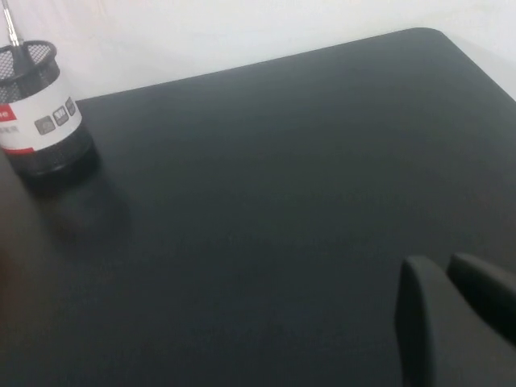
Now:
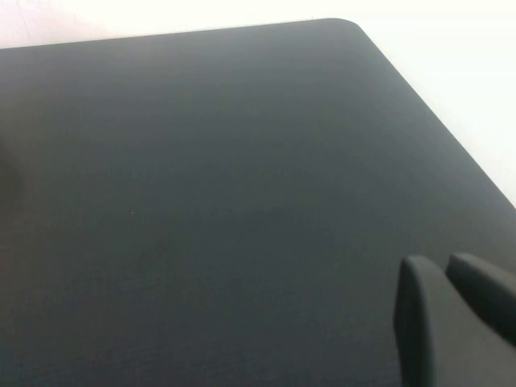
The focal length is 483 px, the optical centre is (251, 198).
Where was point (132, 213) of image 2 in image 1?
[229, 240]
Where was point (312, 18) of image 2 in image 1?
[394, 30]
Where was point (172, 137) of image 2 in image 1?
[262, 164]
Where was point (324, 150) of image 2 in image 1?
[415, 166]
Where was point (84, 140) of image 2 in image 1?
[182, 174]
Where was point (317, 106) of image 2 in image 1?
[404, 121]
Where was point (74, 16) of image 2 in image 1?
[166, 58]
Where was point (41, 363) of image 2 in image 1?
out of view
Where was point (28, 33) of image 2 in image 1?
[127, 77]
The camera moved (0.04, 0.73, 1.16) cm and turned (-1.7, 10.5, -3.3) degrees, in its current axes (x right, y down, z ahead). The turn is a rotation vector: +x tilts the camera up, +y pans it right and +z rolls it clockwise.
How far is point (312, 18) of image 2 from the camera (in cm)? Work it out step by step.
In image 1: (394, 30)
Lens distortion: small
With the camera's turn undone = (394, 30) rotated by (1.7, -10.5, 3.3) degrees = (312, 26)
Shift in y = 26 - 18 = 8 px, too small to triangulate
Estimated depth: about 61.7 cm
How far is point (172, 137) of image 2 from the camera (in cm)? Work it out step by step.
In image 1: (262, 164)
Lens distortion: small
With the camera's turn undone = (262, 164) rotated by (1.7, -10.5, 3.3) degrees = (175, 147)
Shift in y = 147 - 137 = 10 px
Pixels from centre = 147 - 198 = -51 px
Depth = (focal length * move down - pixels from centre * move ahead) / shift = (483 * 0.73 - (-51) * 1.16) / 10 = (352.59 - (-59.16)) / 10 = 411.75 / 10 = 41.2 cm
